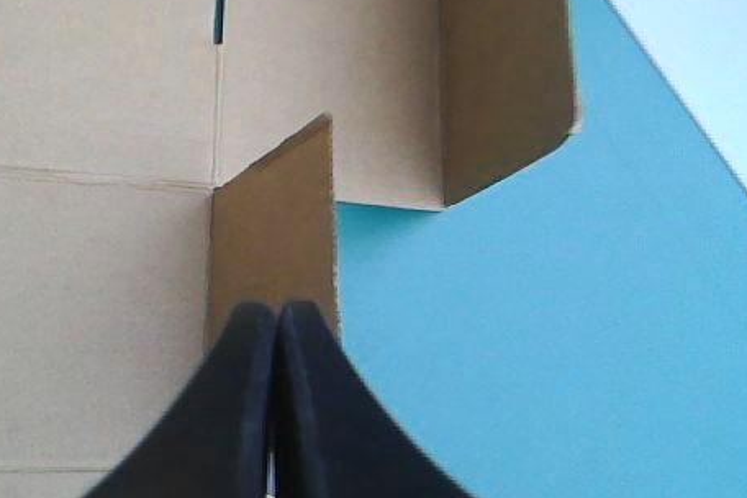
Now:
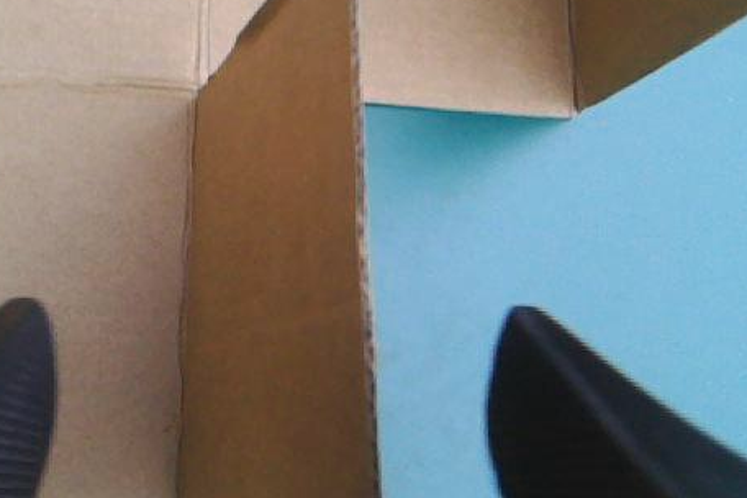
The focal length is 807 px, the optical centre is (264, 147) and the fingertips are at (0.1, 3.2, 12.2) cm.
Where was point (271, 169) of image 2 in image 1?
[277, 242]
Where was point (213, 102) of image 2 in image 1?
[229, 199]
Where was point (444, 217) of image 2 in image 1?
[362, 272]
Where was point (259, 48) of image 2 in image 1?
[268, 173]
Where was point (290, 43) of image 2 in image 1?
[291, 175]
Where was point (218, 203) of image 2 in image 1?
[235, 261]
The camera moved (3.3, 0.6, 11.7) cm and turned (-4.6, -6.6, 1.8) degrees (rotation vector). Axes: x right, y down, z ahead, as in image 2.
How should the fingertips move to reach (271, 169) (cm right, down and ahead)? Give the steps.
Same point in image 1: (277, 242)
Lens distortion: small
With the camera's turn undone = (277, 242) rotated by (4.6, 6.6, -1.8) degrees = (372, 175)
Parallax in x = 372 - 271 = 101 px
Pixels from centre = 372 - 264 = 108 px
Depth = (focal length * move right - pixels from centre * move ahead) / parallax = (807 * 3.3 - 108 * 11.7) / 101 = (2663.1 - 1263.6) / 101 = 1399.5 / 101 = 13.9 cm
Right of the camera = (x - centre x) * depth / focal length = (271 - 264) * 13.9 / 807 = 0.1 cm
Down from the camera = (y - centre y) * depth / focal length = (169 - 147) * 13.9 / 807 = 0.4 cm
Offset = (right, down, depth) - fingertips = (0.1, 0.4, 13.9) - (0.1, 3.2, 12.2) = (0.0, -2.8, 1.7) cm
Would closing now pinch that exact spot? no
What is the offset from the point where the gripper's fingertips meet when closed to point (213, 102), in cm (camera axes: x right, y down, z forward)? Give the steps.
Same point in image 1: (229, 199)
Lens distortion: small
With the camera's turn undone = (229, 199) rotated by (4.6, 6.6, -1.8) degrees = (323, 134)
Parallax in x = 323 - 213 = 110 px
Pixels from centre = 323 - 264 = 59 px
Depth = (focal length * move right - pixels from centre * move ahead) / parallax = (807 * 3.3 - 59 * 11.7) / 110 = (2663.1 - 690.3) / 110 = 1972.8 / 110 = 17.9 cm
Right of the camera = (x - centre x) * depth / focal length = (213 - 264) * 17.9 / 807 = -1.1 cm
Down from the camera = (y - centre y) * depth / focal length = (102 - 147) * 17.9 / 807 = -1.0 cm
Offset = (right, down, depth) - fingertips = (-1.1, -1.0, 17.9) - (0.1, 3.2, 12.2) = (-1.2, -4.2, 5.7) cm
Would closing now pinch that exact spot? no
